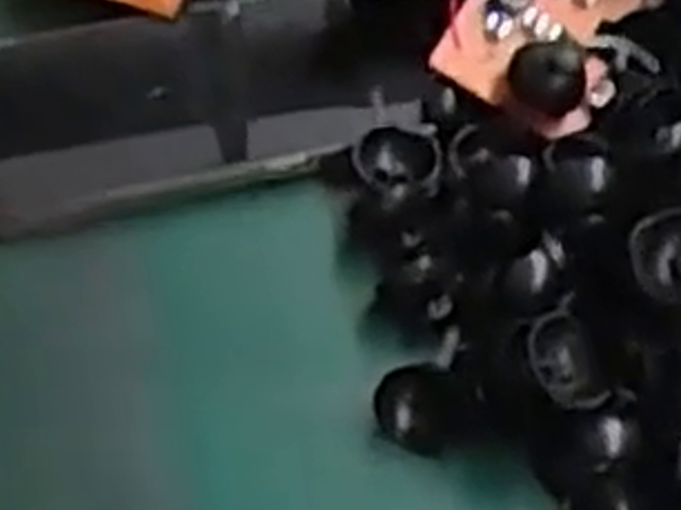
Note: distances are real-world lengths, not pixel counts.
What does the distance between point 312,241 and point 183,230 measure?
0.138 ft

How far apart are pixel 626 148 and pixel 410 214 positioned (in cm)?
7.2

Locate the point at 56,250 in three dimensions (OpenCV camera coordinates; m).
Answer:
(-0.090, -0.001, 0.513)

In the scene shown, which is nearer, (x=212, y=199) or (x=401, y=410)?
(x=401, y=410)

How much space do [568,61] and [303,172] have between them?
94mm

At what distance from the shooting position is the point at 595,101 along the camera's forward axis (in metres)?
0.55

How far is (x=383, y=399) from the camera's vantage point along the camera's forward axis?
18.92 inches

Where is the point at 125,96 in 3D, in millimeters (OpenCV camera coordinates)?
(-73, -54, 549)

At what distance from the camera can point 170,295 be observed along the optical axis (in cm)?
51.1

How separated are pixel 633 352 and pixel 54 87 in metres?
0.21

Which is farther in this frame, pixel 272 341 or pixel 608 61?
pixel 608 61

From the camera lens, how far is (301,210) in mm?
531

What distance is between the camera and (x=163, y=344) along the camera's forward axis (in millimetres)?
501

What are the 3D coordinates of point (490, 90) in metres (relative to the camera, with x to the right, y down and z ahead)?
(0.050, -0.055, 0.543)

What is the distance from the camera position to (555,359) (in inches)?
18.17

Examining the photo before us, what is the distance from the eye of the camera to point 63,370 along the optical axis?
49.1 cm

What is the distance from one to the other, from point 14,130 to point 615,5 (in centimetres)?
21.3

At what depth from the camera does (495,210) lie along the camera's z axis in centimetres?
51.3

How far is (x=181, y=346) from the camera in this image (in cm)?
50.2

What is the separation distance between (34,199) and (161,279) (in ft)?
0.16
